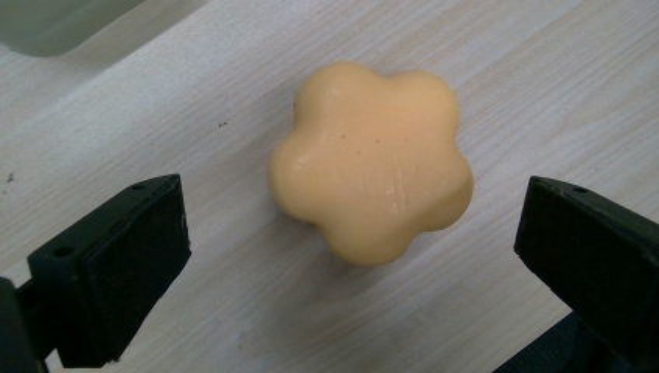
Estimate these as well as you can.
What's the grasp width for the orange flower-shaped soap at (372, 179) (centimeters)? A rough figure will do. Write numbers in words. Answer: six centimetres
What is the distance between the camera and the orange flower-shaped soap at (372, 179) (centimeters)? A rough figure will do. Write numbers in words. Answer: ten centimetres
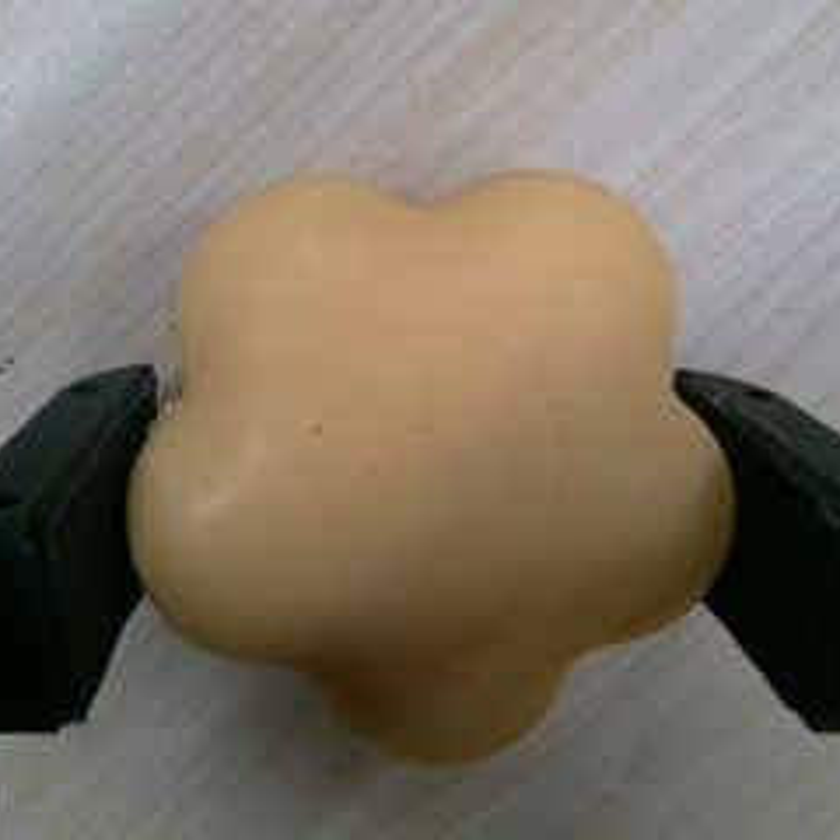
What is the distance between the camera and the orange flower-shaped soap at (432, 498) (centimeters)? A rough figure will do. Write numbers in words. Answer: seven centimetres
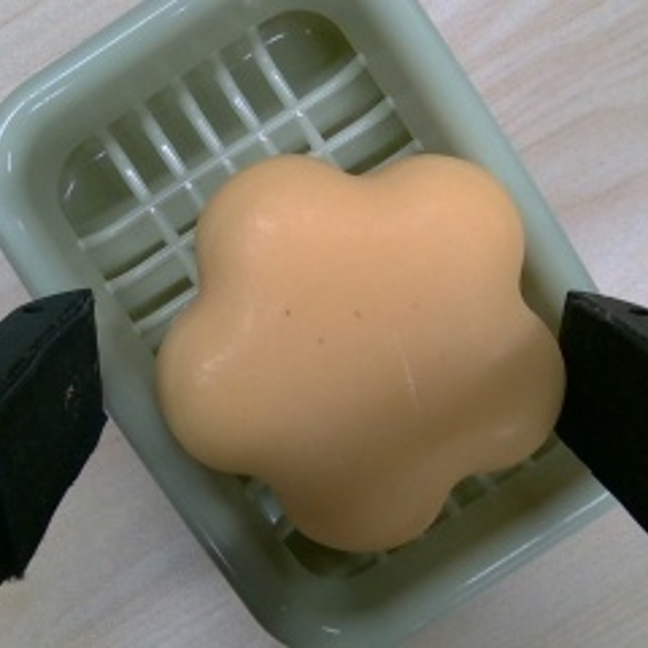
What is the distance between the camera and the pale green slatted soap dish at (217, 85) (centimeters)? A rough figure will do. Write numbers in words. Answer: twelve centimetres
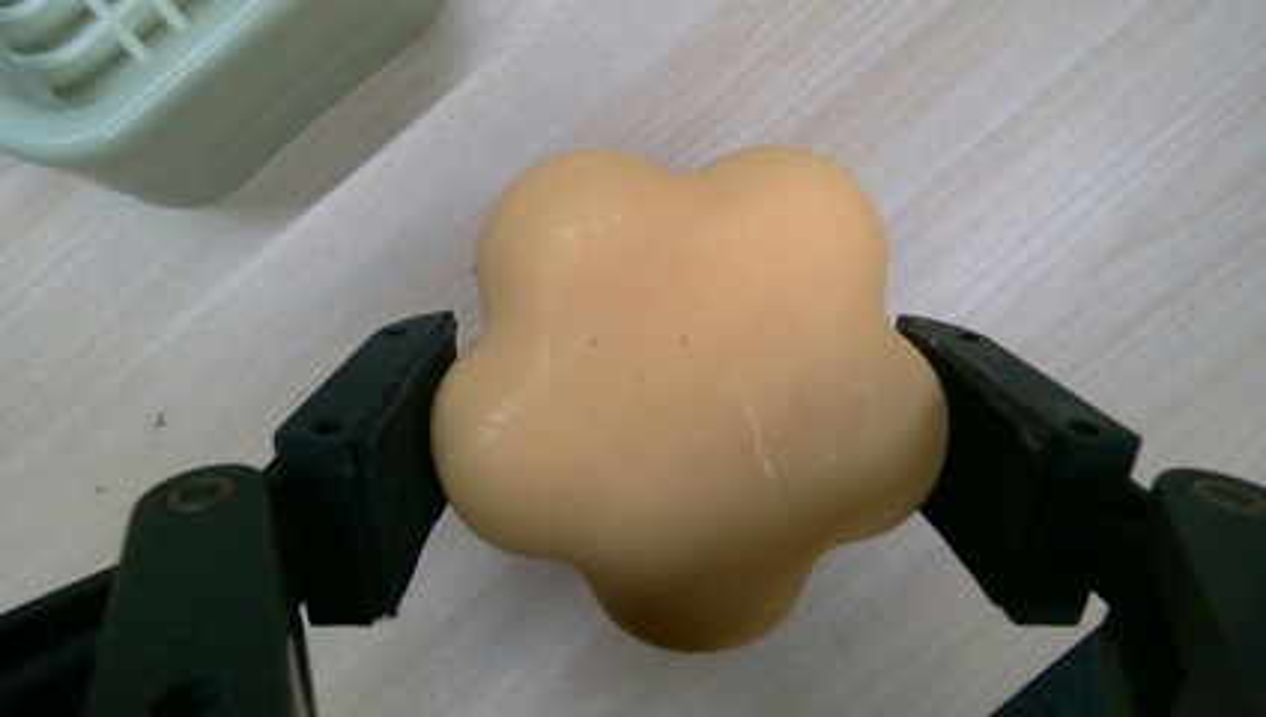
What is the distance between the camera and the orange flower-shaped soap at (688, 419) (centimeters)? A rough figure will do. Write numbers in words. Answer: seven centimetres
